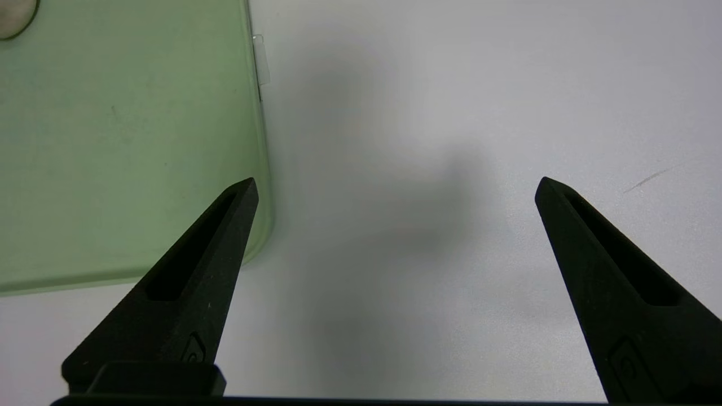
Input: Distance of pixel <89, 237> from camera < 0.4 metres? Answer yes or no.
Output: yes
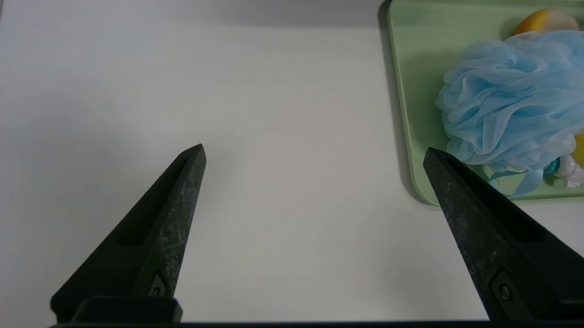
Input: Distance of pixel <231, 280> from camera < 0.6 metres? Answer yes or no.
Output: yes
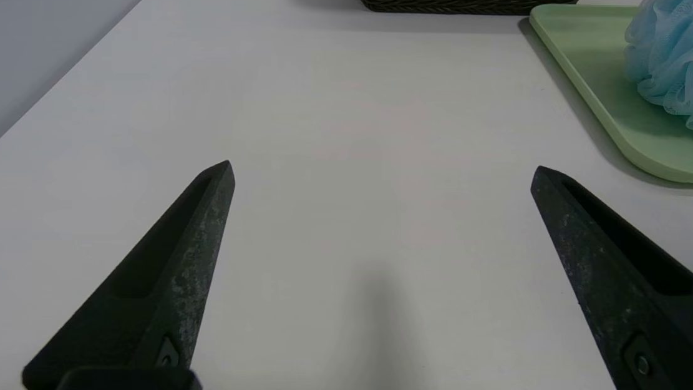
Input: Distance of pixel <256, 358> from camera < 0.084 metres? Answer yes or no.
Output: no
